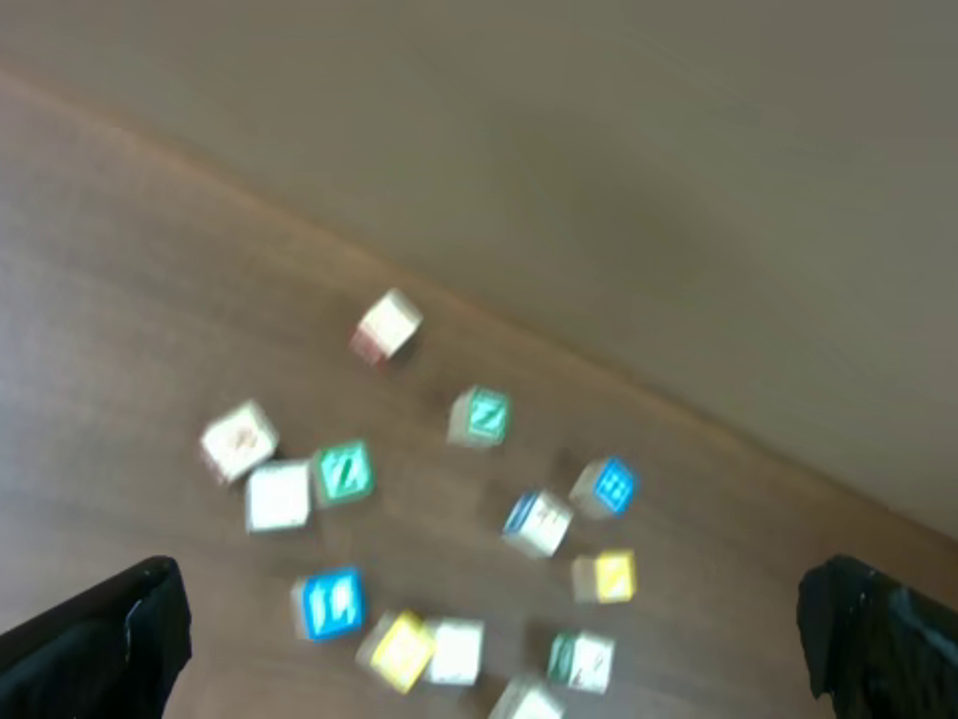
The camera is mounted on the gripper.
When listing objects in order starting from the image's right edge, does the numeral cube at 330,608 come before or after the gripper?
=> after
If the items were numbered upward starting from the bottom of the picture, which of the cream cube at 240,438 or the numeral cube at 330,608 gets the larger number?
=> the cream cube
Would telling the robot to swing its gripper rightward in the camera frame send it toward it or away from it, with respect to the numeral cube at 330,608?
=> away from it
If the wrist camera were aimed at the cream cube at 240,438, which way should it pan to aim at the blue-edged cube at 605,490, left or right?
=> right
